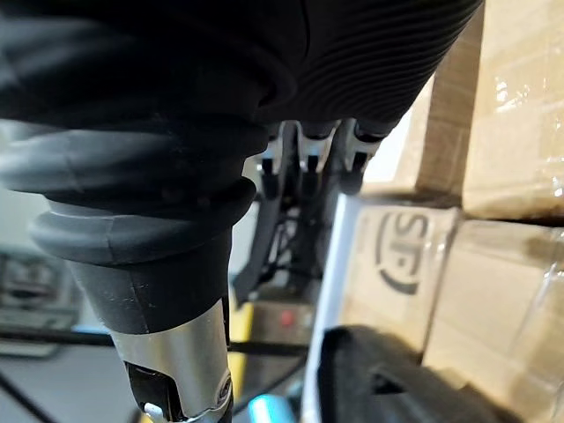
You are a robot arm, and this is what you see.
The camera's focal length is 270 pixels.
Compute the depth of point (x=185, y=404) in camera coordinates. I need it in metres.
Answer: Approx. 0.081 metres
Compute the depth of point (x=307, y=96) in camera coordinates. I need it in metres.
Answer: Approx. 0.076 metres
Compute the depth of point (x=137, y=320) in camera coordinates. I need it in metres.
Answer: Approx. 0.064 metres
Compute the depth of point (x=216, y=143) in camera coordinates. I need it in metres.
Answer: Approx. 0.052 metres
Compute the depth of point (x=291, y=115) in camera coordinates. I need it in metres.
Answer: Approx. 0.085 metres
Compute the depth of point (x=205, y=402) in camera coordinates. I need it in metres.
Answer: Approx. 0.085 metres
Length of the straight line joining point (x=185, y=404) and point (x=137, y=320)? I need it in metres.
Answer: Approx. 0.037 metres
